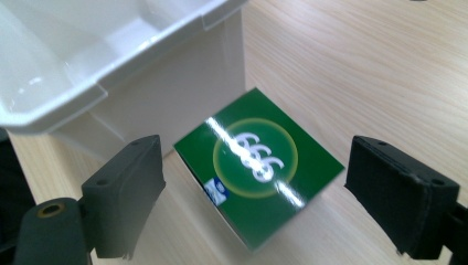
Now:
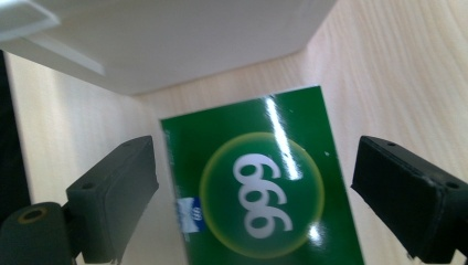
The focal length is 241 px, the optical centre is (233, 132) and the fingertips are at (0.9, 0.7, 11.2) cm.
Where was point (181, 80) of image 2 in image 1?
[171, 144]
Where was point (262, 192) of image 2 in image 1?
[255, 153]
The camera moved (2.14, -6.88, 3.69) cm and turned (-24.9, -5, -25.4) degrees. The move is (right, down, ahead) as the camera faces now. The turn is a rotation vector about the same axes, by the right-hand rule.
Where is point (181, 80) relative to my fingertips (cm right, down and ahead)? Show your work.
Same point in image 1: (171, 144)
Lens distortion: small
Without the rotation = (171, 144) rotated by (24.9, 5, 25.4) degrees = (213, 12)
Shift in y = 12 − 80 = -68 px
Pixels from centre = 12 − 132 = -120 px
Depth = (focal length × move down − pixels from centre × move ahead) ÷ shift = (241 × (-6.88) − (-120) × 3.69) ÷ (-68) = (-1658.08 − (-442.8)) ÷ (-68) = -1215.28 ÷ (-68) = 17.9 cm
Right of the camera = (x − centre x) × depth ÷ focal length = (181 − 233) × 17.9 ÷ 241 = -3.9 cm
Down from the camera = (y − centre y) × depth ÷ focal length = (80 − 132) × 17.9 ÷ 241 = -3.9 cm
From the fingertips = (right, down, depth) − fingertips = (-3.9, -3.9, 17.9) − (0.9, 0.7, 11.2) = (-4.8, -4.6, 6.7) cm
If I closed now, would that point be between the fingertips? no
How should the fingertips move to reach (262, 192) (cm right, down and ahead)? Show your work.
Same point in image 1: (255, 153)
Lens distortion: small
Without the rotation = (255, 153) rotated by (24.9, 5, 25.4) degrees = (290, 61)
Shift in y = 61 − 192 = -131 px
Pixels from centre = 61 − 132 = -71 px
Depth = (focal length × move down − pixels from centre × move ahead) ÷ shift = (241 × (-6.88) − (-71) × 3.69) ÷ (-131) = (-1658.08 − (-261.99)) ÷ (-131) = -1396.09 ÷ (-131) = 10.7 cm
Right of the camera = (x − centre x) × depth ÷ focal length = (262 − 233) × 10.7 ÷ 241 = 1.3 cm
Down from the camera = (y − centre y) × depth ÷ focal length = (192 − 132) × 10.7 ÷ 241 = 2.7 cm
From the fingertips = (right, down, depth) − fingertips = (1.3, 2.7, 10.7) − (0.9, 0.7, 11.2) = (0.4, 2.0, -0.5) cm
If I closed now, would that point be between the fingertips? maybe
